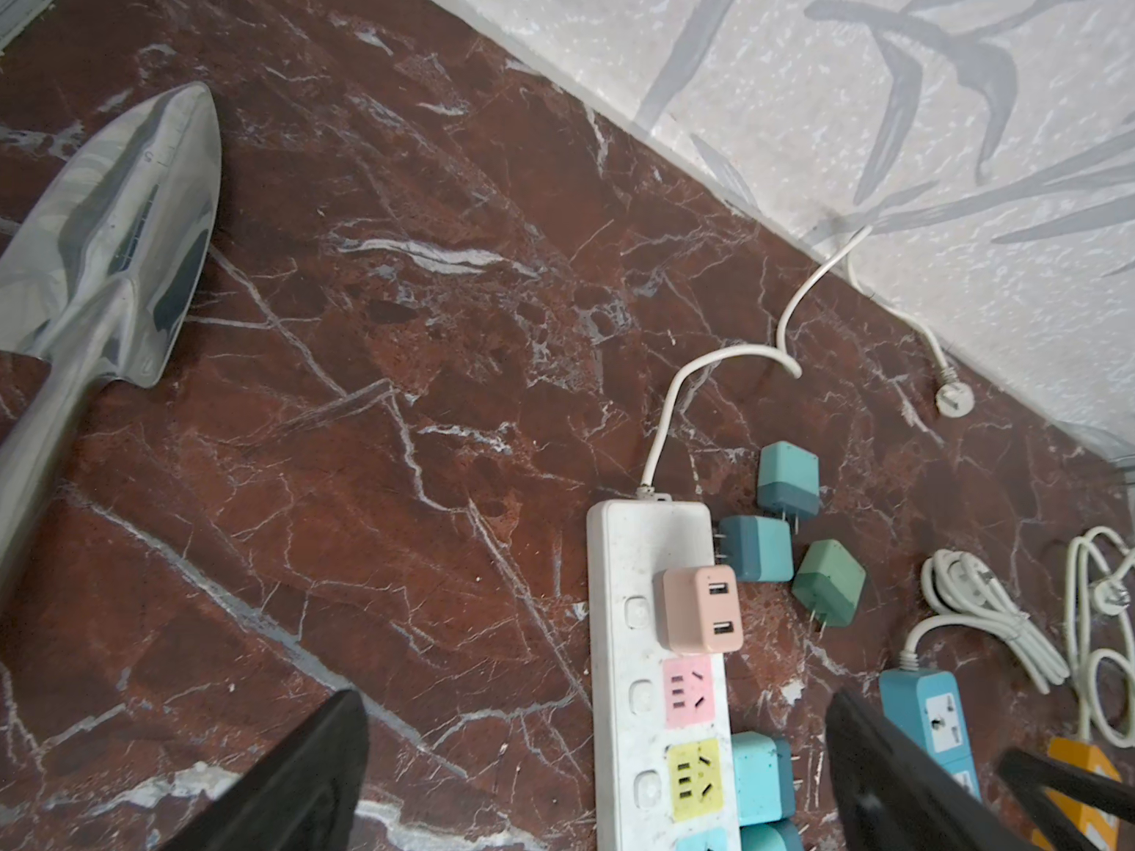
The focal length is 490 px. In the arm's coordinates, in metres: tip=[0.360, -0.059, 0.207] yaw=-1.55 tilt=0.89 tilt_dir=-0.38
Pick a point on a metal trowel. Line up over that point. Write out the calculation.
Metal trowel: at (92, 250)
Where the gripper would land: (433, 654)
Offset right in the image ≈ -0.173 m
Offset up in the image ≈ 0.167 m
Image right, in the arm's axes = (cos(yaw), sin(yaw)) = (cos(-1.55), sin(-1.55)) = (0.021, -1.000)
Image up, in the arm's axes = (-sin(yaw), cos(yaw)) = (1.000, 0.021)
Move = offset right × image right + offset up × image up = -0.173 × (0.021, -1.000) + 0.167 × (1.000, 0.021) = (0.163, 0.177) m
Target = tip + move = (0.360, -0.059) + (0.163, 0.177) = (0.523, 0.118) m
Distance to move = √(0.163² + 0.177²) = 0.241 m
Lined up already (within 0.02 m)? 0.241 ≥ 0.02, so no
